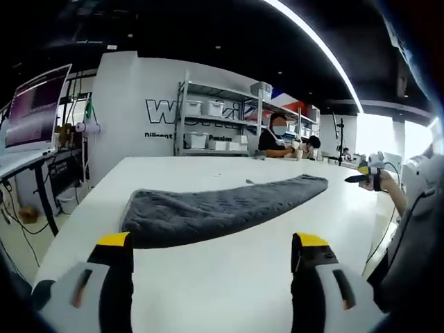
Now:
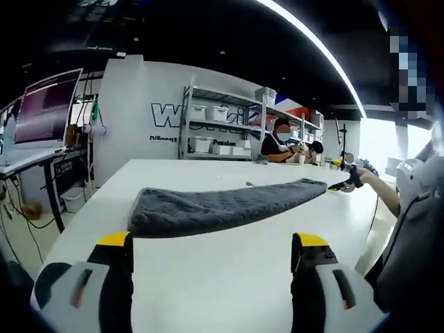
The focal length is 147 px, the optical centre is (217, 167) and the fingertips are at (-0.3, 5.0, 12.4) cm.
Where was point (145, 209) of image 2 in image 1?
[137, 214]
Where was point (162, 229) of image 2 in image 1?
[157, 237]
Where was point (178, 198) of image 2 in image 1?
[174, 201]
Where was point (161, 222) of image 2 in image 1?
[156, 230]
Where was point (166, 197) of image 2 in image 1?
[161, 199]
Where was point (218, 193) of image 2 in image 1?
[217, 193]
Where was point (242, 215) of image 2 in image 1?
[244, 218]
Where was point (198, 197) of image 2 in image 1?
[195, 198]
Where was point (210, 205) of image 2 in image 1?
[209, 208]
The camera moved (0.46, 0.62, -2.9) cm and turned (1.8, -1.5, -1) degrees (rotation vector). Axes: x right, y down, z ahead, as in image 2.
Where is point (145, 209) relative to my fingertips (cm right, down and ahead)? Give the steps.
In image 1: (137, 214)
Lens distortion: too large to triangulate
Depth ≈ 24.0 cm
Right of the camera ≈ -13.3 cm
Down from the camera ≈ 7.6 cm
From the fingertips = (right, down, depth) - fingertips = (-13.3, 7.6, 24.0) - (-0.3, 5.0, 12.4) = (-13.0, 2.6, 11.6) cm
Would the fingertips close on that exact spot? no
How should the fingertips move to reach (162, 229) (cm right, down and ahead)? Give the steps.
In image 1: (157, 237)
Lens distortion: too large to triangulate
Depth ≈ 20.6 cm
Right of the camera ≈ -8.7 cm
Down from the camera ≈ 9.7 cm
From the fingertips = (right, down, depth) - fingertips = (-8.7, 9.7, 20.6) - (-0.3, 5.0, 12.4) = (-8.4, 4.7, 8.2) cm
Would the fingertips close on that exact spot? no
